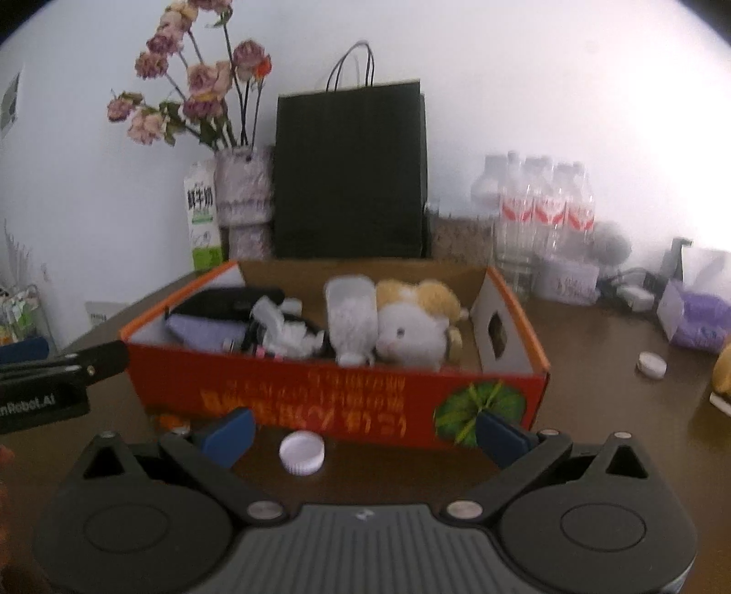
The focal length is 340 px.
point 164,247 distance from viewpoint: 0.78 m
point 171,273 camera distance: 0.81 m
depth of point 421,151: 0.45 m
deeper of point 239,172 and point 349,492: Point 239,172
